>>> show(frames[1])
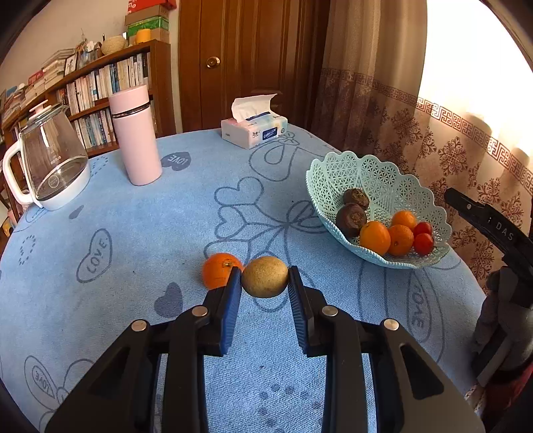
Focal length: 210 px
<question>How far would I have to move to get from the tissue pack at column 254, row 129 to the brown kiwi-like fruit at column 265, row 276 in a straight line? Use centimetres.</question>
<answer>About 34.6 cm</answer>
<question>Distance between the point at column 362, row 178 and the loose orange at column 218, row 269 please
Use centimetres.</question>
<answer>About 26.8 cm</answer>
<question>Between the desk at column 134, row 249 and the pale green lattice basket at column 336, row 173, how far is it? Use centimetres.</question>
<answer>About 30.2 cm</answer>
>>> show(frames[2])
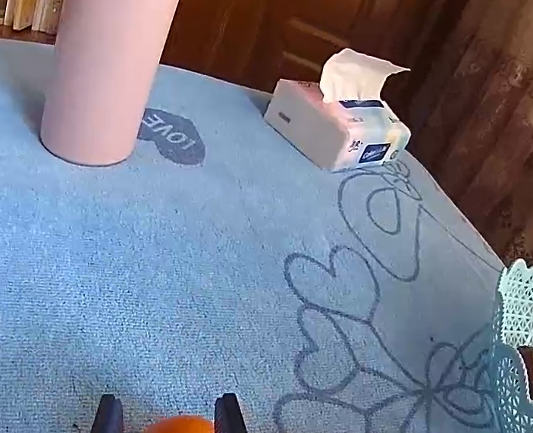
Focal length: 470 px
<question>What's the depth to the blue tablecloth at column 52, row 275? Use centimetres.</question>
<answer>About 19.2 cm</answer>
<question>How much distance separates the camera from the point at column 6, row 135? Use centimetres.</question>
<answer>About 26.1 cm</answer>
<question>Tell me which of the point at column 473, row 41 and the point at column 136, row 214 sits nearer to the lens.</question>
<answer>The point at column 136, row 214</answer>
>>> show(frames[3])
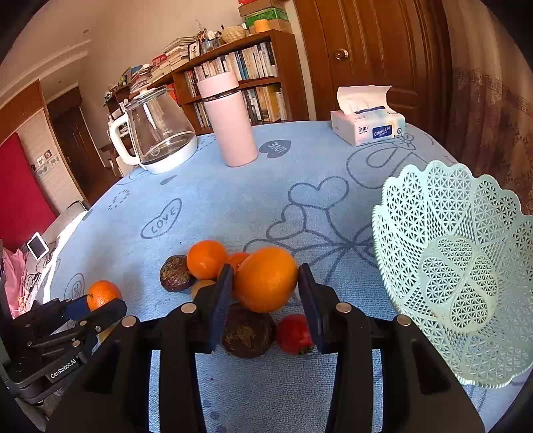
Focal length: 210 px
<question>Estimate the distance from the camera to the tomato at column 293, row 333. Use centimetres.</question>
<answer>About 11.5 cm</answer>
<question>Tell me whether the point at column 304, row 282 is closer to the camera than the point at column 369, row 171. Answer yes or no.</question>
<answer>Yes</answer>
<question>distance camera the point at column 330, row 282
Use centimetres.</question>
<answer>About 15.7 cm</answer>
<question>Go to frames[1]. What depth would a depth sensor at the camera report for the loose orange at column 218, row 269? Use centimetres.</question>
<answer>About 16.8 cm</answer>
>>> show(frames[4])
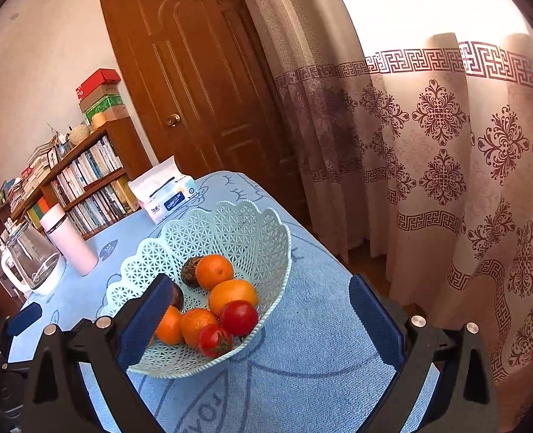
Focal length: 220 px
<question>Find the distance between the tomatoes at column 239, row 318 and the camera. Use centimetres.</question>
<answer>About 14.7 cm</answer>
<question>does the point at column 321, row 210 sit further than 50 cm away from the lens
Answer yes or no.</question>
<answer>Yes</answer>
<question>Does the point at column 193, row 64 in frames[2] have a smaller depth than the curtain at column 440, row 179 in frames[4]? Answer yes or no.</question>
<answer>No</answer>
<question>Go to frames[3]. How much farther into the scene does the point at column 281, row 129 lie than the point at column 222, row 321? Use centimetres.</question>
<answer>About 34.8 cm</answer>
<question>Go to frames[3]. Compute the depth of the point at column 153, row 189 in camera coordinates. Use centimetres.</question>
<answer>About 35.2 cm</answer>
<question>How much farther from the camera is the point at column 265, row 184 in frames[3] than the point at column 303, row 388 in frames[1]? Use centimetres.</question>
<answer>16.3 cm</answer>
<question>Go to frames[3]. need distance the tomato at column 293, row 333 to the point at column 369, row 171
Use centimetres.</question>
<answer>About 23.2 cm</answer>
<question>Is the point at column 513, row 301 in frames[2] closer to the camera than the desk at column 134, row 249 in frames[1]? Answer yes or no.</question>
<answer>No</answer>
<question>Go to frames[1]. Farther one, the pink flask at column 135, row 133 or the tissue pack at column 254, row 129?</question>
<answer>The tissue pack</answer>
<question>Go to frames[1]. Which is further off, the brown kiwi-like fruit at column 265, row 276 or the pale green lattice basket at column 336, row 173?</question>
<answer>The pale green lattice basket</answer>
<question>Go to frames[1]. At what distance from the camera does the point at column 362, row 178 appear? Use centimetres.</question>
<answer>About 30.7 cm</answer>
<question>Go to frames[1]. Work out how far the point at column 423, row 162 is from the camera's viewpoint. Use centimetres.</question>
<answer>About 50.3 cm</answer>
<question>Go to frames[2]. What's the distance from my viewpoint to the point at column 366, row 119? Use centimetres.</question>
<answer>About 42.0 cm</answer>
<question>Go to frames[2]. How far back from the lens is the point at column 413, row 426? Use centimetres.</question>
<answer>About 21.6 cm</answer>
